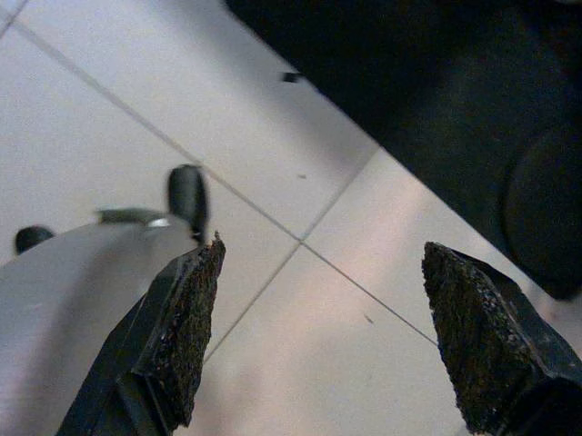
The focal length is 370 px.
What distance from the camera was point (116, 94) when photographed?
0.593m

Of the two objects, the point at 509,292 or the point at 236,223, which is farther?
the point at 236,223

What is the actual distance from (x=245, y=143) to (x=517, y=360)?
589 mm

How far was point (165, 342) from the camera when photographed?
0.229 feet

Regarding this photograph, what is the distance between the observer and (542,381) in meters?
0.064

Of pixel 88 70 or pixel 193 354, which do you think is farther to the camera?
pixel 88 70

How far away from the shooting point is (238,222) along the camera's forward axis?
0.639 m

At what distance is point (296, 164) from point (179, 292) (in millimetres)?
567

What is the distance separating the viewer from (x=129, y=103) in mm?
597

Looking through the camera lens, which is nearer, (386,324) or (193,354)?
(193,354)

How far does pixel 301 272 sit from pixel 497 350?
60.5cm

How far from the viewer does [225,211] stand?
63.5cm

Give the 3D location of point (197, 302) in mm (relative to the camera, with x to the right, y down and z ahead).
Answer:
(-23, 21, 89)

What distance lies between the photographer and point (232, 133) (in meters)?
0.621

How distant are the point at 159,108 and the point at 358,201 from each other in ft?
1.231

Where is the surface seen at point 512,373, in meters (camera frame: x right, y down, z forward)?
(0.042, 0.030, 0.069)

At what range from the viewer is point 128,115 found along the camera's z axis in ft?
1.920
